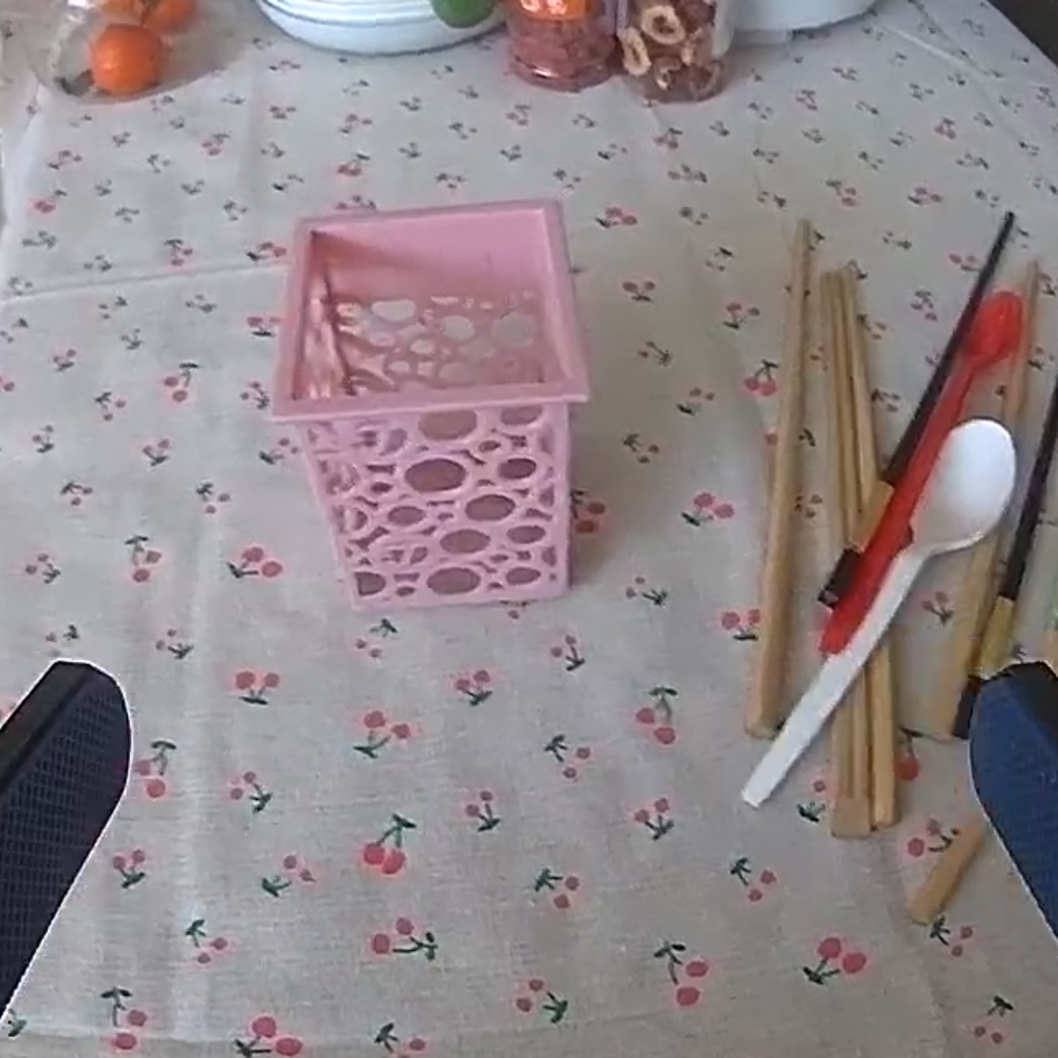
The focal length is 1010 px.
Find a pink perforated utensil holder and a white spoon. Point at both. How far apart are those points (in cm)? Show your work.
Pink perforated utensil holder: pixel (426, 345), depth ≈ 31.7 cm
White spoon: pixel (975, 478), depth ≈ 33.2 cm
Gap across the image ≈ 19.3 cm
Depth gap = 33.2 - 31.7 = 1.5 cm
Straight-line distance = sqrt(gap across the image^2 + depth gap^2) = sqrt(19.3^2 + 1.5^2) = 19.4 cm
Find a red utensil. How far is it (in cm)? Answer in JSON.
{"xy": [993, 337], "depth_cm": 38.7}
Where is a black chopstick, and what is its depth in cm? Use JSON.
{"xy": [846, 567], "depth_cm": 30.5}
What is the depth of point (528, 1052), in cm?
21.9
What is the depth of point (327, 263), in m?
0.293
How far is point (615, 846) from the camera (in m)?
0.260
